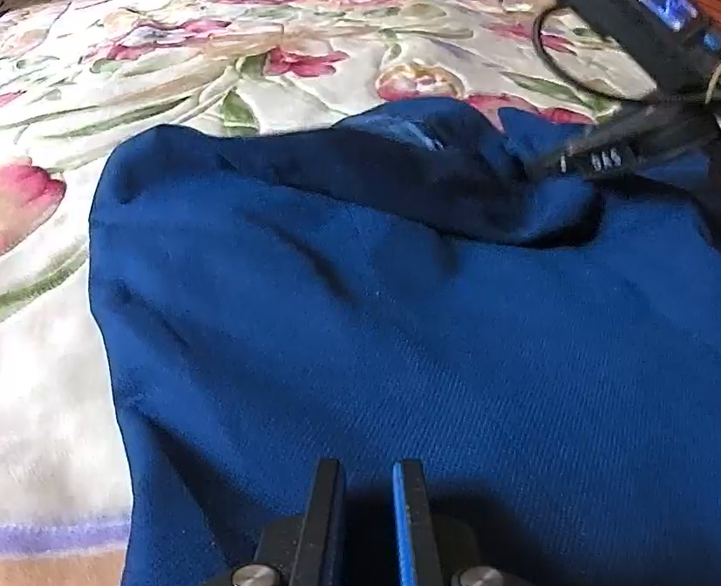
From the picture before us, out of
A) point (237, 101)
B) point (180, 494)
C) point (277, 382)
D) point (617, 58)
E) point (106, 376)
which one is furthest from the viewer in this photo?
point (617, 58)

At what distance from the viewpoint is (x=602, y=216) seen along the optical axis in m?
0.239

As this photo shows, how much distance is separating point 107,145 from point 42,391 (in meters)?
0.239

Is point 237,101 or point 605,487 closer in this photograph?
point 605,487

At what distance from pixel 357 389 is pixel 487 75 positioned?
462mm

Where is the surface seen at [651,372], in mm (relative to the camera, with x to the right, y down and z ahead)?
(102, 26, 169)

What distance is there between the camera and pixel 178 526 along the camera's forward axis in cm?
11.6

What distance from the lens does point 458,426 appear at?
151 mm

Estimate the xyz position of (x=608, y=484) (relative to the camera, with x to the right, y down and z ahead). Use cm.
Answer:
(7.1, 5.4, 13.6)

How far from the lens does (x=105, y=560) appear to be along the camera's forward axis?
14.2cm

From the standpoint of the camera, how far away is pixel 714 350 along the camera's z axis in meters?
0.177

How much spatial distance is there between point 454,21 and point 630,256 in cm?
58.8

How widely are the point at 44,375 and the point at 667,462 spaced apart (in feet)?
0.778

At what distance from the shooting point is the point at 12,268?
254 millimetres

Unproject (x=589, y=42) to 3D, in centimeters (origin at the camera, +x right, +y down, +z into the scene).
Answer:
(33.8, -38.4, 69.8)

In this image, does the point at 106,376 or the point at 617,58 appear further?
the point at 617,58

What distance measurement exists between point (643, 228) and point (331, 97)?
0.299m

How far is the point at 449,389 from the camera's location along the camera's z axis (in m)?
0.162

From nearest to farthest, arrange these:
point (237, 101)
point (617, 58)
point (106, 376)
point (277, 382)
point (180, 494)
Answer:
point (180, 494) → point (277, 382) → point (106, 376) → point (237, 101) → point (617, 58)

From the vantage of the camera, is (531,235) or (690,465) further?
(531,235)

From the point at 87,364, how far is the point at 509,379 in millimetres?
167

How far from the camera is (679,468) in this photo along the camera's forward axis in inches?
5.45

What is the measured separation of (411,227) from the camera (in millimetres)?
227
